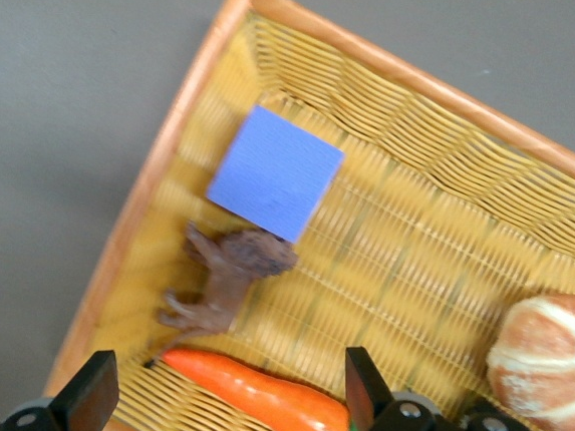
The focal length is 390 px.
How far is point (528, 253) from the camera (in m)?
0.286
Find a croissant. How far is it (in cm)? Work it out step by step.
Position in the image: (533, 354)
Opposite edges: (531, 299), (531, 421)
Span in the image = 421 - 299 = 122 px
Actual span ≈ 8.1 cm
Distance from the camera = focal length · actual span / span in the image = 390 · 8.1 / 122 = 25.9 cm
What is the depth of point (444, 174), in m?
0.271
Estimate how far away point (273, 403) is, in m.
0.270
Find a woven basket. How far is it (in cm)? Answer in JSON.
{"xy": [444, 222], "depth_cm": 28.6}
